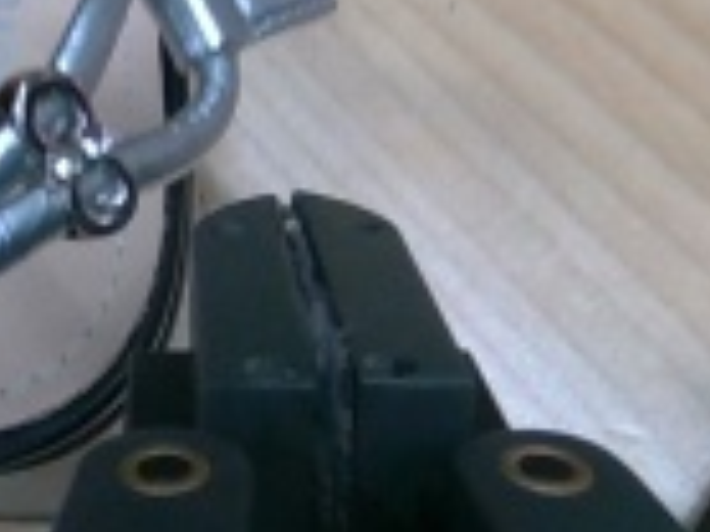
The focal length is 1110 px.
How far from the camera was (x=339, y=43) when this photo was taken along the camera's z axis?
192 mm

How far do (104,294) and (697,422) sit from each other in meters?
0.097

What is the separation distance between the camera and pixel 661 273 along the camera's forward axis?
0.180 metres

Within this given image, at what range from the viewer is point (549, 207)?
183mm

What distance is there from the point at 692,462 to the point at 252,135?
0.083 metres

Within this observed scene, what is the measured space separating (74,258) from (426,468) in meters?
0.054

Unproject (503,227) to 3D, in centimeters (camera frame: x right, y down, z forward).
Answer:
(2.3, -0.6, 18.1)

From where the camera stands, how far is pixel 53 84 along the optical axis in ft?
0.298

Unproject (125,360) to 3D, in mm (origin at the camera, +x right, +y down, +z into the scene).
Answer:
(-24, 10, 113)

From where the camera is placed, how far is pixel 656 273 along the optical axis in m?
0.180

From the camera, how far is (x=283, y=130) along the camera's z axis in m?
0.185

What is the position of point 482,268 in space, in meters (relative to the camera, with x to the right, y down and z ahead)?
(0.019, 0.000, 0.178)

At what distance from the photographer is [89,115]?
0.303 feet

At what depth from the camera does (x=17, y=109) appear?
8.9cm

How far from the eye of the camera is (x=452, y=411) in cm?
7.2
